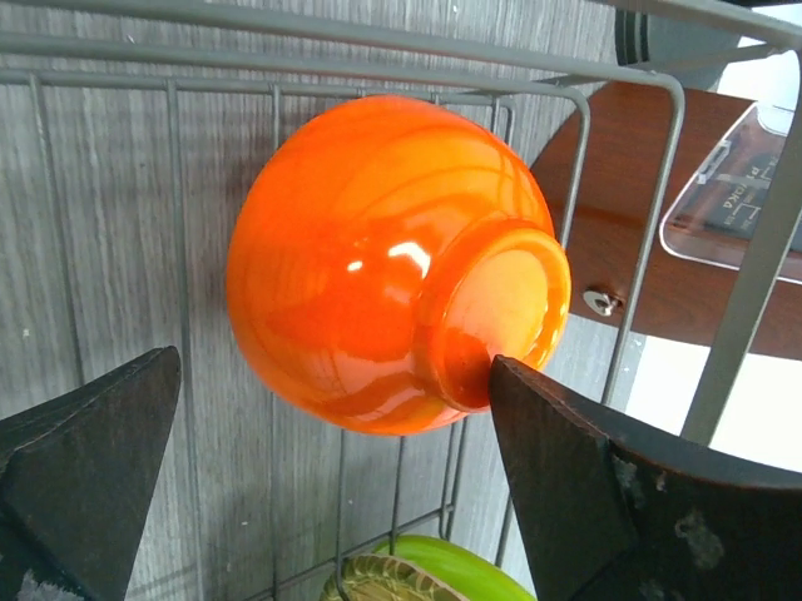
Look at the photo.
the orange bowl at x=397, y=269 depth value: 128 millimeters
the dish rack at x=445, y=87 depth value: 214 millimeters
the orange bowl at x=397, y=269 width estimate: 95 millimeters
